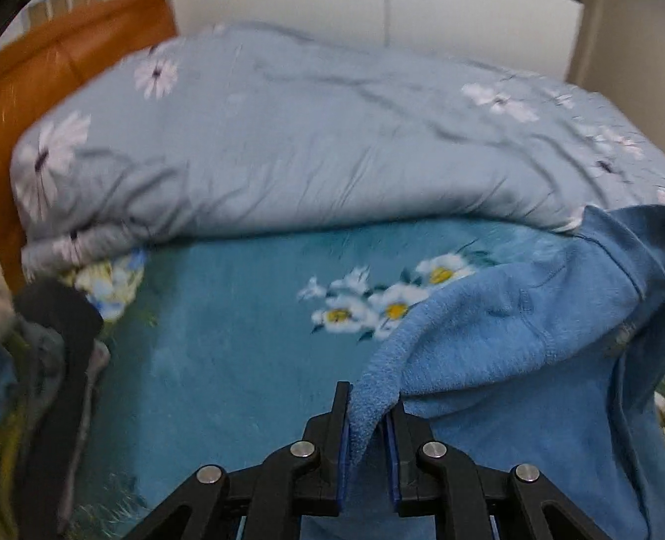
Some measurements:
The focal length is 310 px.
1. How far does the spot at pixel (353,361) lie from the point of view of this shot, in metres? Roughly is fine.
About 0.30 m
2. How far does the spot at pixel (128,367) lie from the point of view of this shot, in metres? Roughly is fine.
About 0.32 m
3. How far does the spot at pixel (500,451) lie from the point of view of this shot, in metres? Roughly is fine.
About 0.21 m
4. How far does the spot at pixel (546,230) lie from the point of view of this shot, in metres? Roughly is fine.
About 0.37 m
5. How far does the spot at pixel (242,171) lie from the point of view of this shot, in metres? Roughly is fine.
About 0.43 m
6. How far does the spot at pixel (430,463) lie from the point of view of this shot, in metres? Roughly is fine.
About 0.06 m
